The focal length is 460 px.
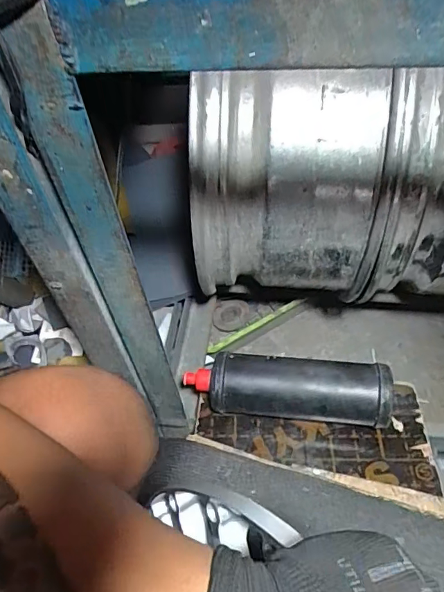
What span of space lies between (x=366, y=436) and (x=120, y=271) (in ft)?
1.315

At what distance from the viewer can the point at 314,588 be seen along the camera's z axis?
195 mm

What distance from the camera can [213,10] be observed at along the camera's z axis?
0.788 feet

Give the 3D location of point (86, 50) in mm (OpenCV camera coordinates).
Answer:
(-80, -145, 276)

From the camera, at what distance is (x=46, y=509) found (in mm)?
213

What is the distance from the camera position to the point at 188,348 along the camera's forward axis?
2.604ft

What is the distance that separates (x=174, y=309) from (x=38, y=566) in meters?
0.647

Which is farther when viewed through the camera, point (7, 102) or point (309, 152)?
point (309, 152)

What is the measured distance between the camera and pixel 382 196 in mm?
522

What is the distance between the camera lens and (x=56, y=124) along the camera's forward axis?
314mm

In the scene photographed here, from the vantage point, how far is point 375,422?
576mm

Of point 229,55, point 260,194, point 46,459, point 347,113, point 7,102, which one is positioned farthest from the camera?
point 260,194

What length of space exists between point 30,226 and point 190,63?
20.9 cm

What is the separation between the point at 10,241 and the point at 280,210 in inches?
19.95

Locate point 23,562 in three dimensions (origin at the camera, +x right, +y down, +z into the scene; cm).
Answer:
(-8.7, 11.7, 20.2)

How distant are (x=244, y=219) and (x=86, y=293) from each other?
0.743ft

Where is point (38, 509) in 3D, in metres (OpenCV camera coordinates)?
(-0.085, 0.098, 0.213)

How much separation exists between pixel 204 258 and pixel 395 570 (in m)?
0.477

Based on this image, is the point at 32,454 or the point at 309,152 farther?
the point at 309,152

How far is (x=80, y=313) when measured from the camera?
0.495m

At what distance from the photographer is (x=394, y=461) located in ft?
1.930

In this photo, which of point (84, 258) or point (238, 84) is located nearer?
point (84, 258)

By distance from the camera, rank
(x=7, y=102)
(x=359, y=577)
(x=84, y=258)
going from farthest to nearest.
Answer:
(x=84, y=258), (x=7, y=102), (x=359, y=577)
